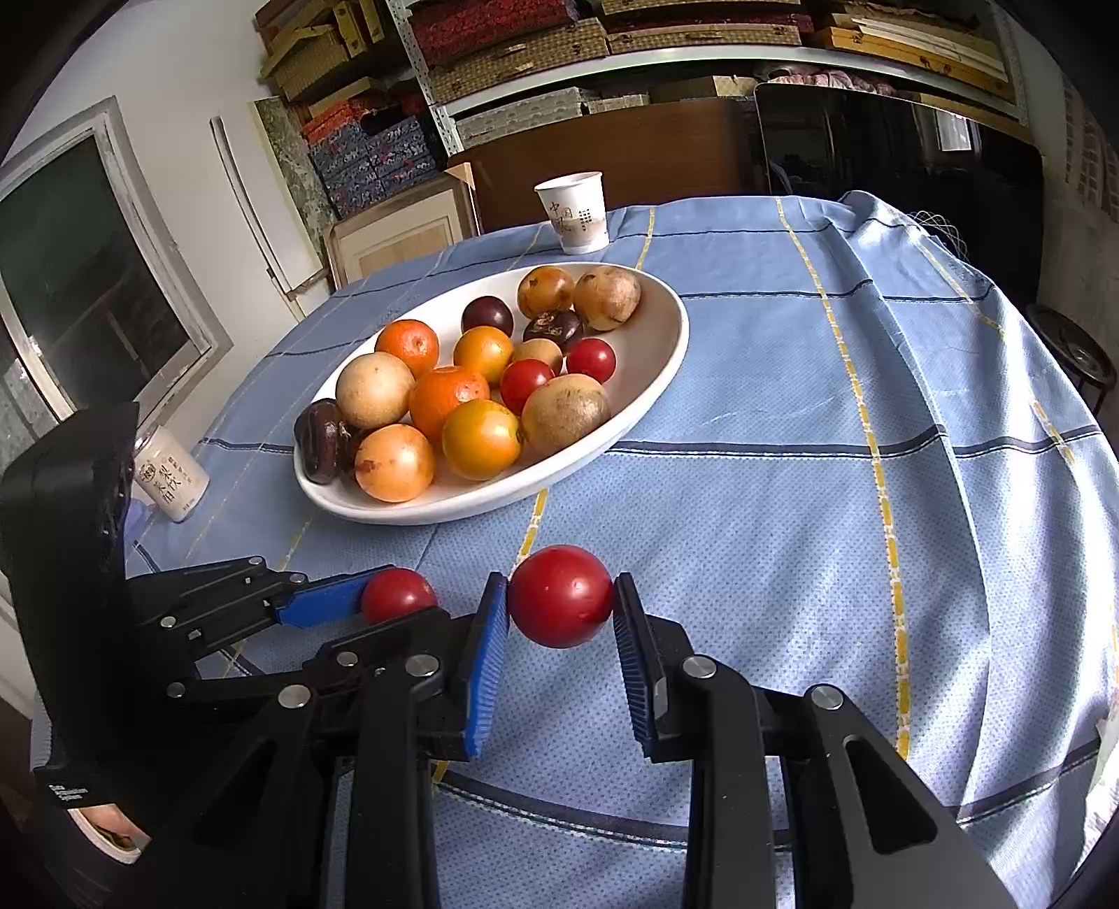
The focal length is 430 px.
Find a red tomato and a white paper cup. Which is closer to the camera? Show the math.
Red tomato: at (561, 591), depth ≈ 11.1 cm
White paper cup: at (573, 200), depth ≈ 37.2 cm
Compare the depths: 11.1 < 37.2
Closer to the camera: red tomato
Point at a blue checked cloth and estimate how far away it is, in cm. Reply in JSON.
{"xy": [864, 490], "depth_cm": 15.5}
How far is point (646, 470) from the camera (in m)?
0.198
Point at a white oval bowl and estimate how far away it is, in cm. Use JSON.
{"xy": [650, 345], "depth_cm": 23.6}
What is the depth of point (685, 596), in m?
0.153
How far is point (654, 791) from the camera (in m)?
0.108
